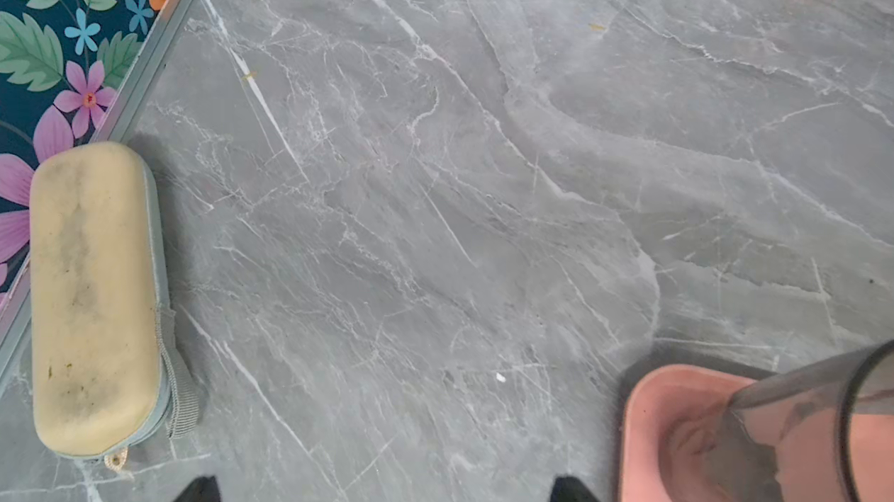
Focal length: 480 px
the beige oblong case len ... 17.4 cm
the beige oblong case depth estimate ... 25.3 cm
